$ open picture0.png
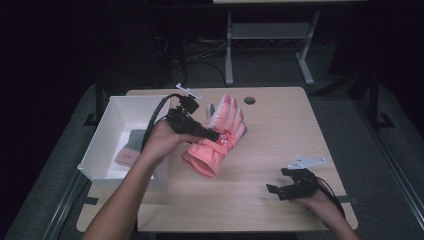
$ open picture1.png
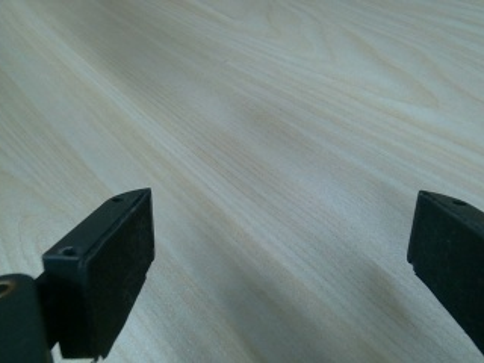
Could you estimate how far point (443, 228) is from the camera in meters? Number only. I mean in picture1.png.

0.081

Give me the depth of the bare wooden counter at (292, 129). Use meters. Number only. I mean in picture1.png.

0.157

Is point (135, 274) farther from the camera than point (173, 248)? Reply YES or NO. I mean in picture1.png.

NO

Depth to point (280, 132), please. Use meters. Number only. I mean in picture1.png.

0.157

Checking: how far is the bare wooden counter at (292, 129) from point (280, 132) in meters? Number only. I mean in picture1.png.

0.006

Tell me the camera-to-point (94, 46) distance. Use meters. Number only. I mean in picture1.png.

0.215

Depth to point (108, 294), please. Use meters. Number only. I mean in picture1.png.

0.067

